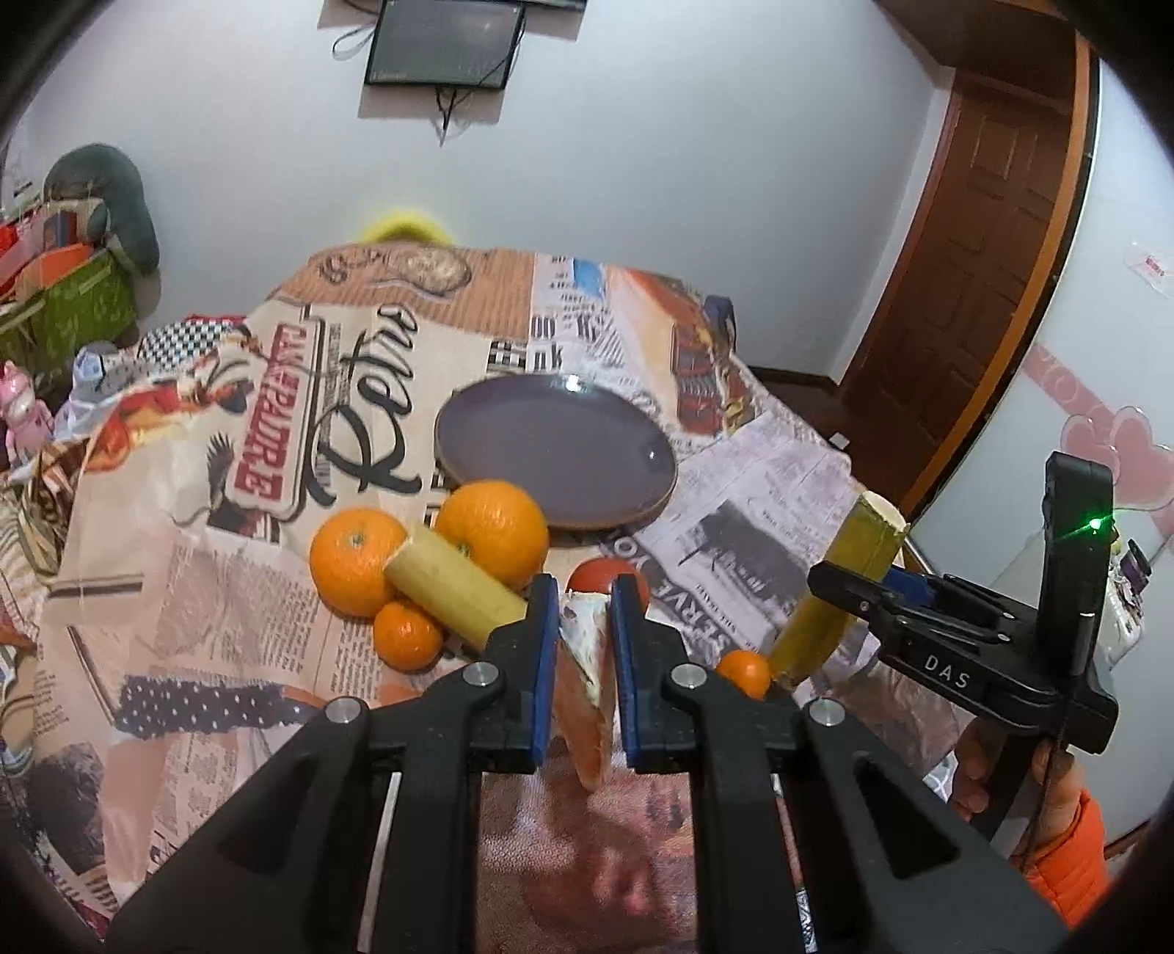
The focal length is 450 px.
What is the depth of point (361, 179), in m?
0.980
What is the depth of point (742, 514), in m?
0.367
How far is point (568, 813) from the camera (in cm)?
15.7
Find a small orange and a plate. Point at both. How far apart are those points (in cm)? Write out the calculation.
Small orange: pixel (405, 637), depth ≈ 19.8 cm
Plate: pixel (585, 452), depth ≈ 37.6 cm
Difference across the image ≈ 13.1 cm
Depth difference = 37.6 − 19.8 = 17.8 cm
Total distance = √(difference across the image² + depth difference²) = √(13.1² + 17.8²) = 22.1 cm
